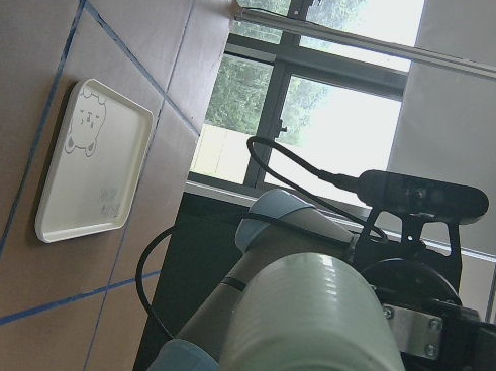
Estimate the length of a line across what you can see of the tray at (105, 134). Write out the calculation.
Physical size ~ 22.2 cm
Edge pixels: (76, 236), (116, 92)
Apparent size = sqrt((116 - 76)**2 + (236 - 92)**2) = 149 px
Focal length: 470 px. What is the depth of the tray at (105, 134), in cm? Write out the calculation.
Depth = focal length * physical size / apparent size = 470 * 22.2 / 149 = 70.0 cm
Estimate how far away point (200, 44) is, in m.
1.123
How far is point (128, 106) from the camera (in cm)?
77.4
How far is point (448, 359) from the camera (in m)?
0.233
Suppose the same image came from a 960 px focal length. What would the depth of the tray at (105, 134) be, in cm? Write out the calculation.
Depth = focal length * physical size / apparent size = 960 * 22.2 / 149 = 143.0 cm
